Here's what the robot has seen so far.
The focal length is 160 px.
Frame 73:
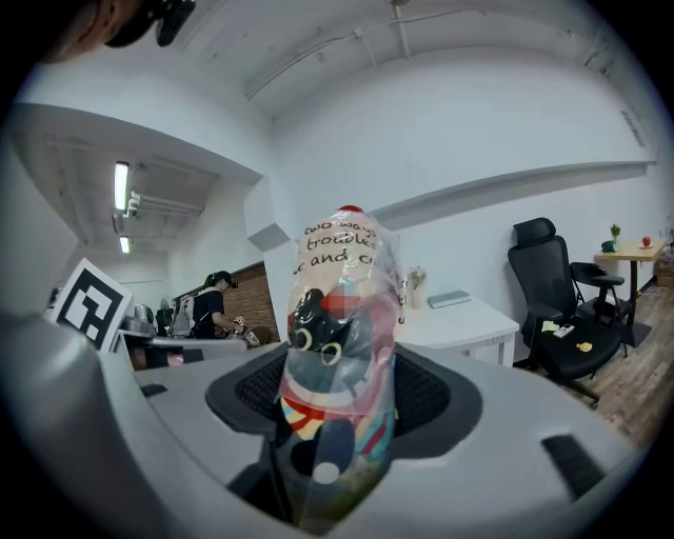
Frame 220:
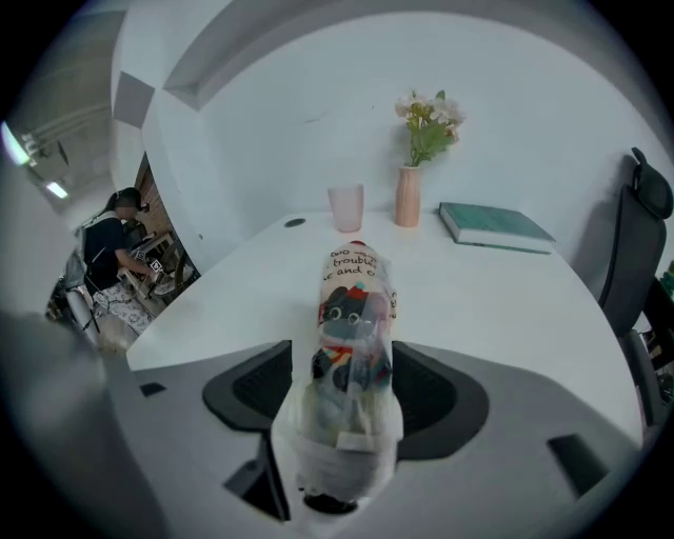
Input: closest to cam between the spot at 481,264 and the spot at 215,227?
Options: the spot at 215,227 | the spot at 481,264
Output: the spot at 481,264
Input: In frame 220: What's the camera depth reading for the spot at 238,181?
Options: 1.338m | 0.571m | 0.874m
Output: 0.571m
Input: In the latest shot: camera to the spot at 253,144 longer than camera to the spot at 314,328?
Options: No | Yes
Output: Yes
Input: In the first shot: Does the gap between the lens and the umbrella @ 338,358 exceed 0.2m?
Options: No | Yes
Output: No
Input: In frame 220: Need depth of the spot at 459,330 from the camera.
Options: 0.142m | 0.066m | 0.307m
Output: 0.142m
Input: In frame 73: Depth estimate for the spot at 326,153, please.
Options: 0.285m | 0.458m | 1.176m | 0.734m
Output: 1.176m
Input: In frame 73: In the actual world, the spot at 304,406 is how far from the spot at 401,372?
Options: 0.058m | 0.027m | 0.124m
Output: 0.058m
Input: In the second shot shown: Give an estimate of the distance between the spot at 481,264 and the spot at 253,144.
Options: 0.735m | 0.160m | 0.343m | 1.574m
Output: 0.735m
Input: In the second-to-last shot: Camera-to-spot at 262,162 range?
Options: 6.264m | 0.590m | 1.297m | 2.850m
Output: 1.297m
